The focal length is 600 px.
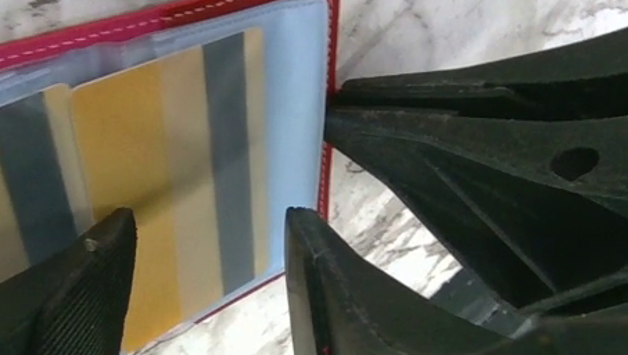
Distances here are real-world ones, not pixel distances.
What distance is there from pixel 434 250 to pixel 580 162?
17.9 cm

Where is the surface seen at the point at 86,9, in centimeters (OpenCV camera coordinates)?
(-5.0, -3.7, 12.5)

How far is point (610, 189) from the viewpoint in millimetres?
121

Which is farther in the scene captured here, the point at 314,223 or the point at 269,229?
the point at 269,229

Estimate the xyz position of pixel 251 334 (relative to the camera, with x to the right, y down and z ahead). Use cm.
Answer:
(-2.4, 5.9, 23.0)

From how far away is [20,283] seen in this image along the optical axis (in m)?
0.090

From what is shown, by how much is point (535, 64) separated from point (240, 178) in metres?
0.083

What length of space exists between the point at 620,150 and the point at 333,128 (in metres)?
0.079

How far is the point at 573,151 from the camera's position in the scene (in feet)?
0.434

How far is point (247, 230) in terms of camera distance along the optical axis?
18.5 cm

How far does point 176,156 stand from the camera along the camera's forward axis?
0.152 m

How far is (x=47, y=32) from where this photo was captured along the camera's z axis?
0.398 ft

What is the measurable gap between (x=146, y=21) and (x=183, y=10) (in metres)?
0.010

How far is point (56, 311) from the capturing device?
8.1 centimetres

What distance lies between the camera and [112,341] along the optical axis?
119mm

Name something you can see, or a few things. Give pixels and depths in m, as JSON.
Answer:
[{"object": "gold card", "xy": [131, 137], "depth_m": 0.139}]

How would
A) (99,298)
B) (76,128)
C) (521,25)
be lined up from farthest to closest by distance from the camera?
(521,25), (76,128), (99,298)

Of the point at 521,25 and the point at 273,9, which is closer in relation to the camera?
the point at 273,9
